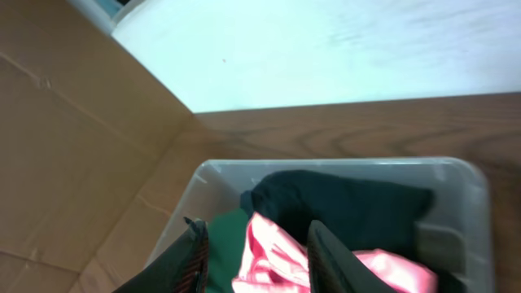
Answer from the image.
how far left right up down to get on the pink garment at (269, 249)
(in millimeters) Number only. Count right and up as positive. [+10, -129]
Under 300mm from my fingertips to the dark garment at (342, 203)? yes
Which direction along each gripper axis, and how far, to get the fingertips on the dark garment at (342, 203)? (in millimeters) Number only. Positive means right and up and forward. [+88, -100, +158]
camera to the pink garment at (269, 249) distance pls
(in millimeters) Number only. 259
